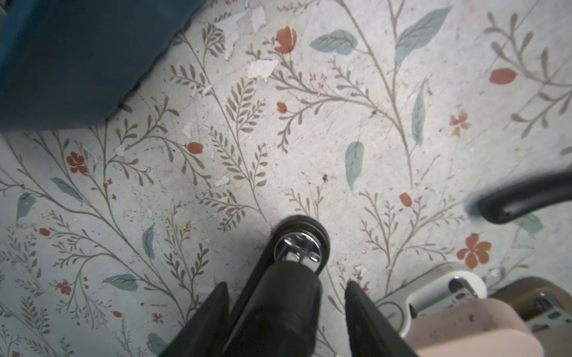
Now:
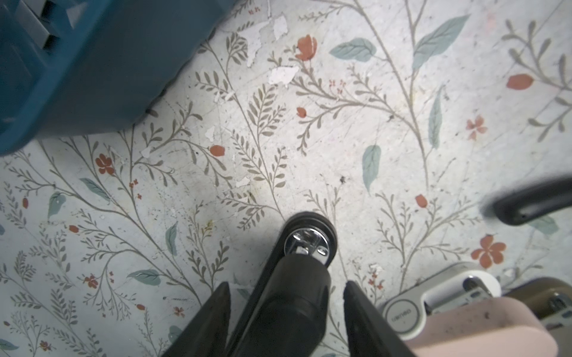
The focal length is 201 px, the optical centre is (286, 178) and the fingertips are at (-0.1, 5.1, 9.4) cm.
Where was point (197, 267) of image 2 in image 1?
[176, 271]
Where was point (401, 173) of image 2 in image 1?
[385, 171]
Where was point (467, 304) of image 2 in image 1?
[453, 306]
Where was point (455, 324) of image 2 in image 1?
[440, 328]
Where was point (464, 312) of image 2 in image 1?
[448, 315]
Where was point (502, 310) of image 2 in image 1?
[487, 312]
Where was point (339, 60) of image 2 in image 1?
[320, 53]
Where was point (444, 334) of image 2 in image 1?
[428, 339]
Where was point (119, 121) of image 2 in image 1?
[89, 116]
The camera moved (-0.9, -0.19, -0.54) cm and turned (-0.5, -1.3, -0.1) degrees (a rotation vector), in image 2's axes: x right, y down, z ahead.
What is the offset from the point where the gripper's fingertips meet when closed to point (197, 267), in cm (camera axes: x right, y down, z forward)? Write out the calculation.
Match in image 1: (176, 271)
Lens distortion: small
Corrected for the turn = (176, 271) rotated by (0.5, 1.3, 0.1) degrees = (182, 268)
Shift in x = 182 - 197 = -15 px
Pixels from centre = 182 - 286 = -104 px
Depth = (focal length * move right - pixels from centre * move ahead) / shift = (201 * (-0.9) - (-104) * (-0.54)) / (-15) = (-180.9 - 56.16) / (-15) = -237.06 / (-15) = 15.8 cm
Right of the camera ~ -7.0 cm
Down from the camera ~ 6.6 cm
Offset = (right, down, depth) - fingertips = (-7.0, 6.6, 15.8) - (-0.1, 5.1, 9.4) = (-6.9, 1.5, 6.4) cm
If I closed now, would that point be between the fingertips? no
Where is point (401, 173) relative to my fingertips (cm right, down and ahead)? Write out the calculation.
Match in image 1: (385, 171)
Lens distortion: small
Corrected for the turn = (385, 171) rotated by (0.5, 1.3, 0.1) degrees = (391, 169)
Shift in x = 391 - 401 = -10 px
Pixels from centre = 391 - 286 = 105 px
Depth = (focal length * move right - pixels from centre * move ahead) / shift = (201 * (-0.9) - 105 * (-0.54)) / (-10) = (-180.9 - (-56.7)) / (-10) = -124.2 / (-10) = 12.4 cm
Right of the camera = (x - centre x) * depth / focal length = (401 - 286) * 12.4 / 201 = 7.1 cm
Down from the camera = (y - centre y) * depth / focal length = (173 - 178) * 12.4 / 201 = -0.3 cm
Offset = (right, down, depth) - fingertips = (7.1, -0.3, 12.4) - (-0.1, 5.1, 9.4) = (7.2, -5.4, 3.0) cm
If I closed now, would that point be between the fingertips? no
